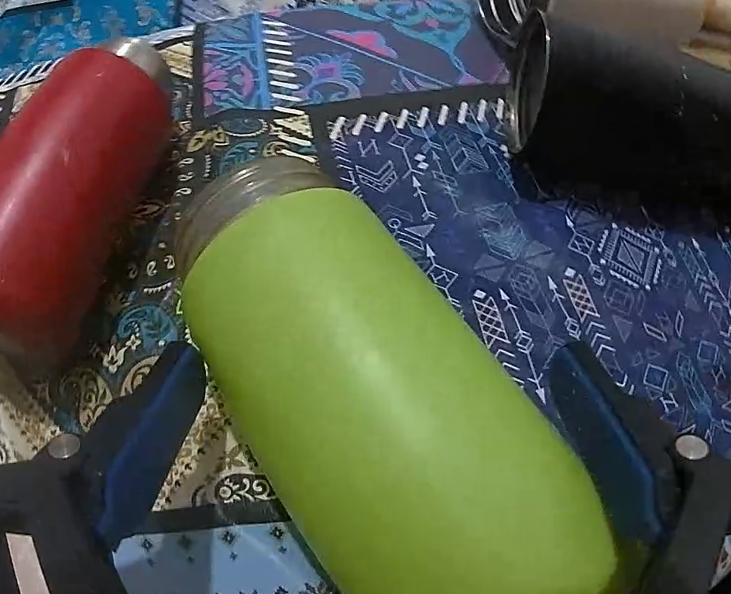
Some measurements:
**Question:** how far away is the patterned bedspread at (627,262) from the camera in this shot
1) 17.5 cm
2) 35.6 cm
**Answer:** 1)

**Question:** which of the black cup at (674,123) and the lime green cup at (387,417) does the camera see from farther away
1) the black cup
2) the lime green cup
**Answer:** 1)

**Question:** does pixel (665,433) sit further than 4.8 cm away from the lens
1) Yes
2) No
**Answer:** 1)

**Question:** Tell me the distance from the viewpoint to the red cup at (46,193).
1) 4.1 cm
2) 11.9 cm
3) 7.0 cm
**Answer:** 2)

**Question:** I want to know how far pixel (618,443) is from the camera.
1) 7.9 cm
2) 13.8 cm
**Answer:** 1)

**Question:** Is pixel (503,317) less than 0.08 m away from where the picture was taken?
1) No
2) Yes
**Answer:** 1)

